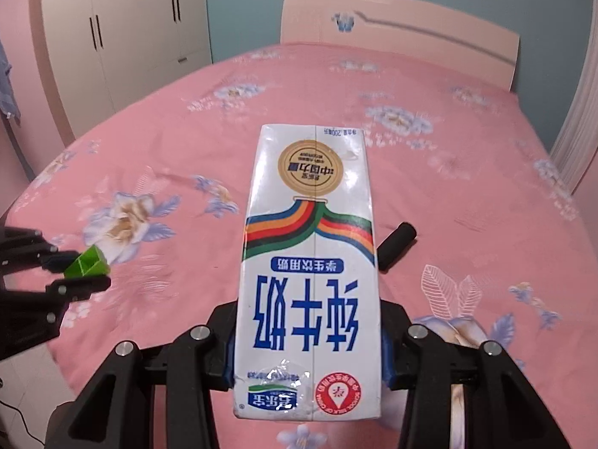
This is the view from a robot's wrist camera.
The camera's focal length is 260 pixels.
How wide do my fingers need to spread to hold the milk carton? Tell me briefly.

The milk carton is approximately 4.6 cm in width.

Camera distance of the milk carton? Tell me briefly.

The camera sees the milk carton at a depth of 7.7 cm.

